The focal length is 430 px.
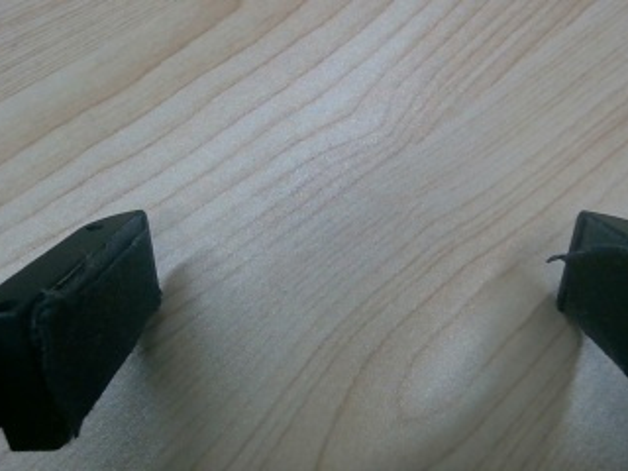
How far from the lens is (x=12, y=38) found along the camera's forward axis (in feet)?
0.424

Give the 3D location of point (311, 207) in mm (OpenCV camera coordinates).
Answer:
(-1, -7, 106)

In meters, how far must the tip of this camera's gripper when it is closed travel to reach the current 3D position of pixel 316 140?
0.030

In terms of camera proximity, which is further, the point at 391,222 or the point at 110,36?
the point at 110,36

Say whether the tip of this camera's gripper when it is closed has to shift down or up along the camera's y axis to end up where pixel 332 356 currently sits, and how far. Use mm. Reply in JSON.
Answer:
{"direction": "down", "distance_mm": 24}

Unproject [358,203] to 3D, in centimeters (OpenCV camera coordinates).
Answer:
(1.1, -0.8, 10.6)

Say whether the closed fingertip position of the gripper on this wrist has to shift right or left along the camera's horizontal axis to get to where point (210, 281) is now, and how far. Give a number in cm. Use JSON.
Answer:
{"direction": "left", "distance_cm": 3.7}

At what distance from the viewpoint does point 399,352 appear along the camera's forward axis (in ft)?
0.304

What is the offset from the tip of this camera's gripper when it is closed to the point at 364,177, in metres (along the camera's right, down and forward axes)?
(0.000, -0.017, -0.002)

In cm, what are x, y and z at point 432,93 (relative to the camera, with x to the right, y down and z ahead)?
(3.4, -4.0, 11.9)

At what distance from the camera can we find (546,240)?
0.334 feet

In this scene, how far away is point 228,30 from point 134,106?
0.037 metres

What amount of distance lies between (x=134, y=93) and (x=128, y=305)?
7.1 cm

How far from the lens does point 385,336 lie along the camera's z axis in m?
0.094

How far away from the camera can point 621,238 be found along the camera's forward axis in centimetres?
7.1

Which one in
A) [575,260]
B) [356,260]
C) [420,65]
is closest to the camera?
[575,260]

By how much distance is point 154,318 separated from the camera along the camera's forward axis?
96 millimetres

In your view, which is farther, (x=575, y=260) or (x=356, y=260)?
(x=356, y=260)

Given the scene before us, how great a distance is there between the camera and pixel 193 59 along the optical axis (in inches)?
4.92

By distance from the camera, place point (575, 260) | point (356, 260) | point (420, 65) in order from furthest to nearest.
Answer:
point (420, 65)
point (356, 260)
point (575, 260)

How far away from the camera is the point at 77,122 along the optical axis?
11.7cm

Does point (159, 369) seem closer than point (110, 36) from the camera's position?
Yes

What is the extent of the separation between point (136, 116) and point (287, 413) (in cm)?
8.7

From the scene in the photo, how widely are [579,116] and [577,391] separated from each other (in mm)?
74

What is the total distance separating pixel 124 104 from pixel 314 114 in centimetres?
5.3

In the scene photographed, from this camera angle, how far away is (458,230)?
10.3 centimetres

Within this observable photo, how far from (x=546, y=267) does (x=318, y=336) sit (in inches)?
2.22
